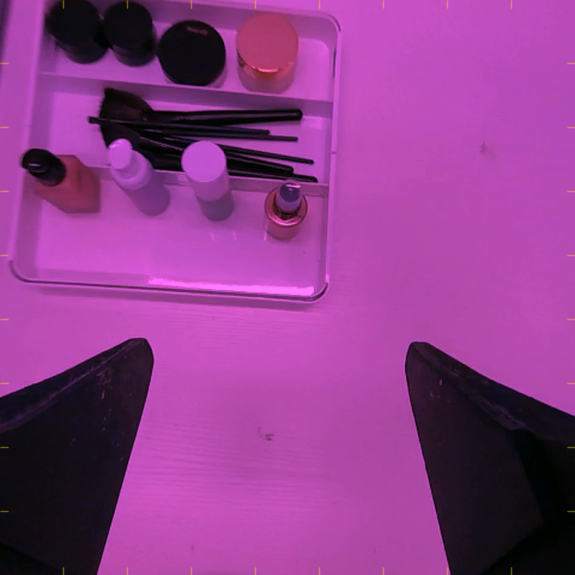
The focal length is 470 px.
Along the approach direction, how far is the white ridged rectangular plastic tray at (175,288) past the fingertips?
194 millimetres.
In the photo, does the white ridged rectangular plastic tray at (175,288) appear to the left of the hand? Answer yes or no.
Yes.
